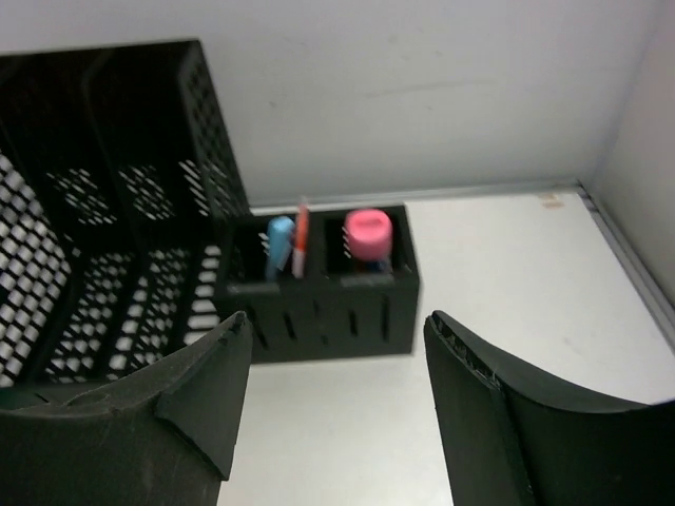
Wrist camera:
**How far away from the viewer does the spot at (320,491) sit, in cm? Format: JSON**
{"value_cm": 36.9}

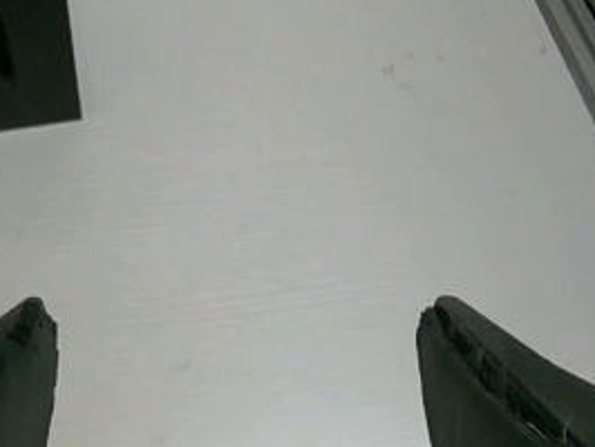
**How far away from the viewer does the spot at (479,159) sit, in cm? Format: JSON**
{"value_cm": 47.0}

